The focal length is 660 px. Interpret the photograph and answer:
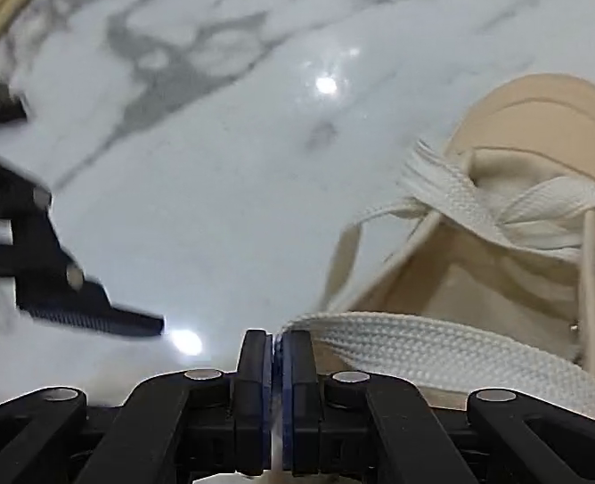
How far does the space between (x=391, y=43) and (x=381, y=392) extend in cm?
29.4

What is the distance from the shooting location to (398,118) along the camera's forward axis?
0.333m

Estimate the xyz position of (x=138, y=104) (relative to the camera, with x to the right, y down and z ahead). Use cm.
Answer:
(-10.2, -8.8, 41.6)

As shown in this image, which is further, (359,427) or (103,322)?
(103,322)

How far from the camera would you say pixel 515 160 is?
8.87 inches

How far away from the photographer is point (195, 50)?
16.68 inches

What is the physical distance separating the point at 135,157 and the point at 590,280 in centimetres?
28.3

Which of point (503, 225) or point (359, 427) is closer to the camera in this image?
point (359, 427)

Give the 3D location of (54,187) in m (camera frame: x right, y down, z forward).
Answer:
(-0.154, -0.033, 0.404)

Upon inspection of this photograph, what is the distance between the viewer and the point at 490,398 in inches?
3.84

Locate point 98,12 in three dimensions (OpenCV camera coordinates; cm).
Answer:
(-16.1, -18.5, 50.1)

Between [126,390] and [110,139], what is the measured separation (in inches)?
6.81

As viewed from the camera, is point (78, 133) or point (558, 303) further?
point (78, 133)

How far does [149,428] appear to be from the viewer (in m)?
0.088

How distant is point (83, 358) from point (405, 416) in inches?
10.49

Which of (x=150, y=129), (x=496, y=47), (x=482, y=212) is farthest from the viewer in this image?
(x=150, y=129)

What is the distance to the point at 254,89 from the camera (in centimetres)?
38.4

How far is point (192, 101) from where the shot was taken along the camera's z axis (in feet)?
1.307

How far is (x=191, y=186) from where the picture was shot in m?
0.361

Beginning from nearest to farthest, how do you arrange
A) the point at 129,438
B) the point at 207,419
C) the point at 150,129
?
the point at 129,438 < the point at 207,419 < the point at 150,129

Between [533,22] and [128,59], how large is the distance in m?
0.273

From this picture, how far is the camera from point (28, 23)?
1.768ft

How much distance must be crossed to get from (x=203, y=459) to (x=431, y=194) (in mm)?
124
